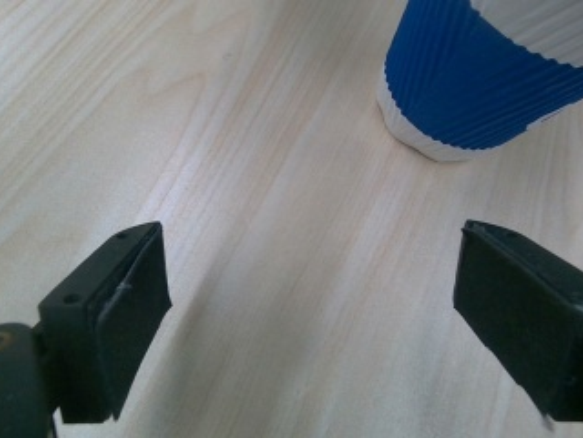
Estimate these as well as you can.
**Question:** Which is farther away in this picture, the point at [569, 331] or the point at [463, 418]?
**Answer:** point at [463, 418]

**Question:** The point at [82, 364] closer than the point at [336, 322]?
**Answer:** yes

**Question:** Who's farther from the camera here, the point at [228, 61] or the point at [48, 128]?
**Answer:** point at [228, 61]

**Question:** How far is the point at [367, 128] from where the picture was taken? In inches, please. Digits only.
**Answer:** 6.6

